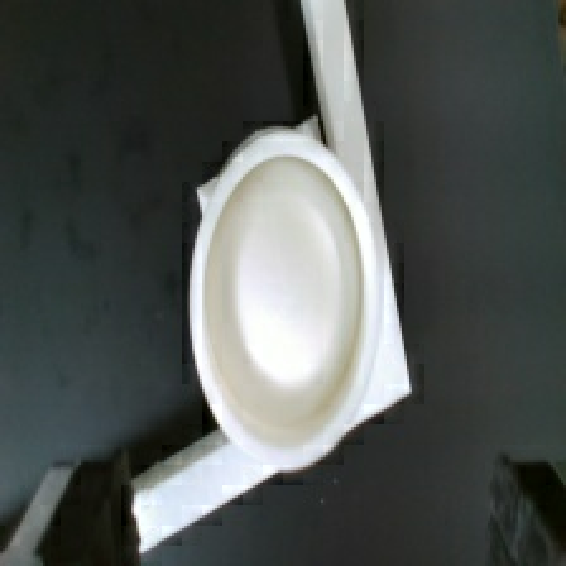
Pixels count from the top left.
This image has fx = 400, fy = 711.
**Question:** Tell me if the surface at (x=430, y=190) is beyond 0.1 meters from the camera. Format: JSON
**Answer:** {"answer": true}

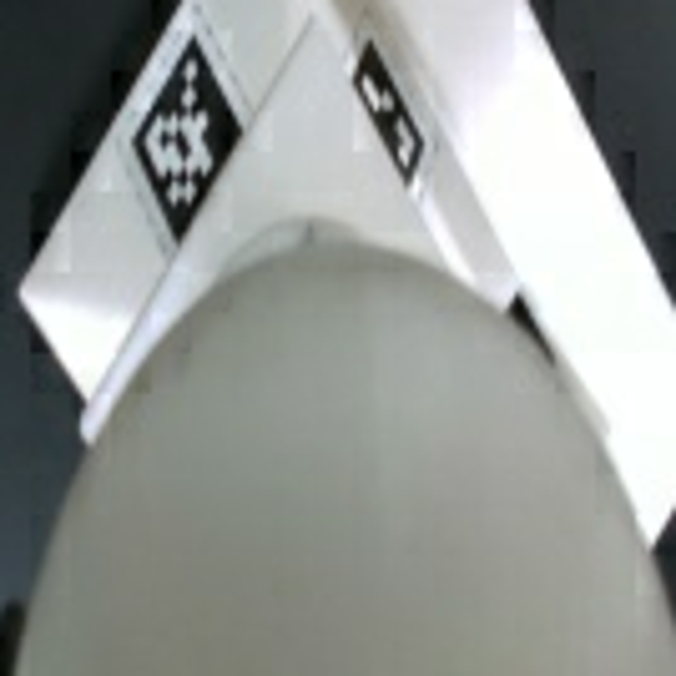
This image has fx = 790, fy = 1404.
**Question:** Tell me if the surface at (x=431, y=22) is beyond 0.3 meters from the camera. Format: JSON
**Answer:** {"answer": false}

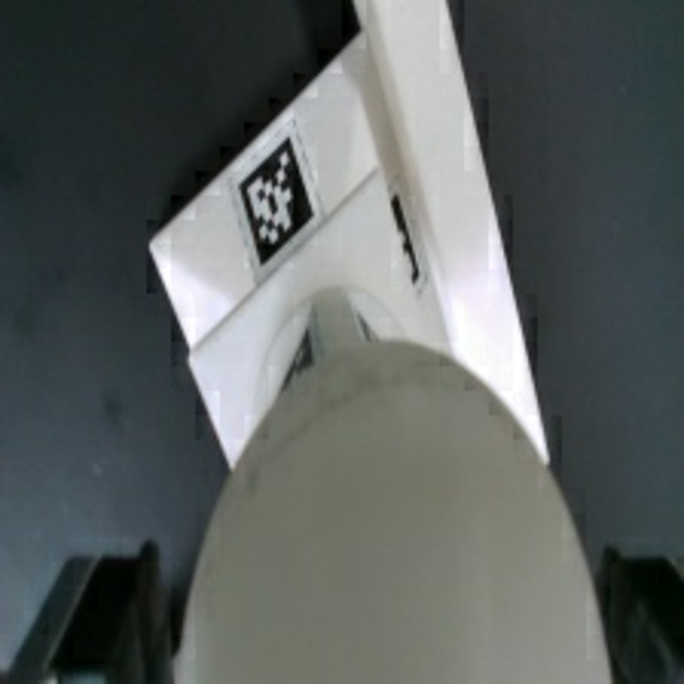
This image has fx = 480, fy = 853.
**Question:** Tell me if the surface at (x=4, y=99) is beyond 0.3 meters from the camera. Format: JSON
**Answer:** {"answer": false}

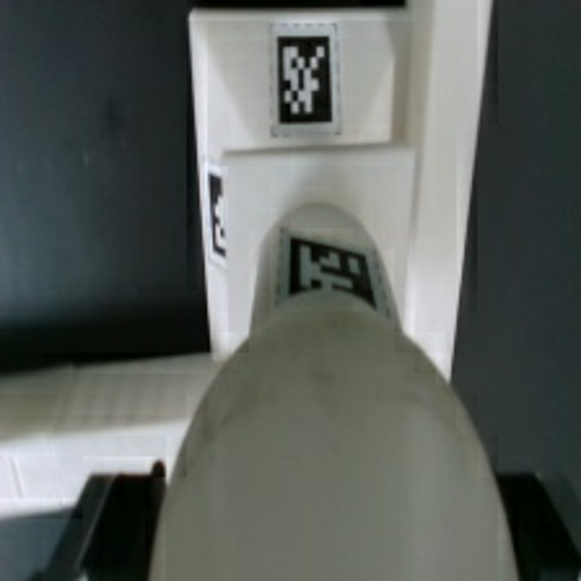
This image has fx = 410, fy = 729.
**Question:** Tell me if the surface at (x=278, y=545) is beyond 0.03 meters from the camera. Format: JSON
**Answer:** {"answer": true}

